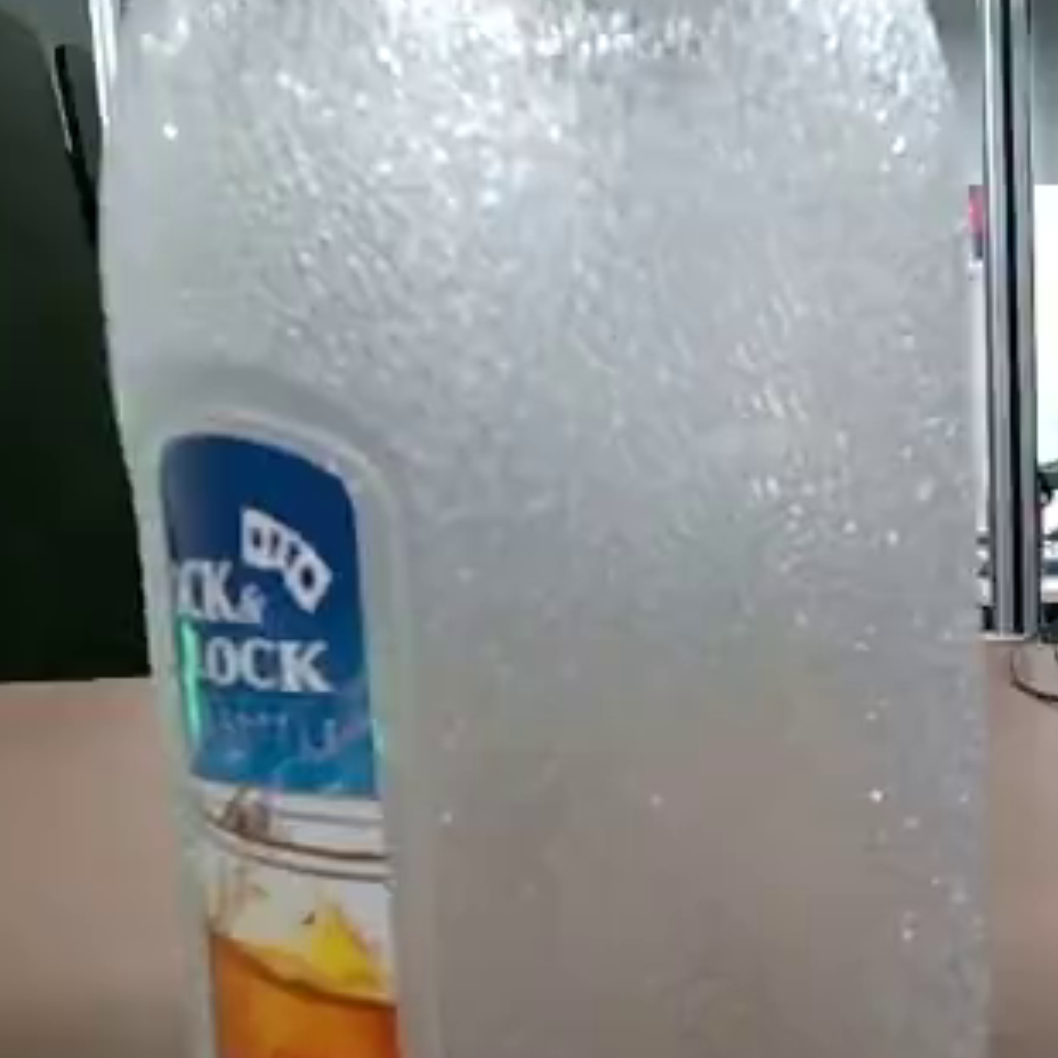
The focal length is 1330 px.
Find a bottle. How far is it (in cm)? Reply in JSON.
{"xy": [532, 234], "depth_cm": 10.6}
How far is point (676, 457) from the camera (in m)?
0.111
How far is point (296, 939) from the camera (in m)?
0.116
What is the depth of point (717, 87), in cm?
10.9
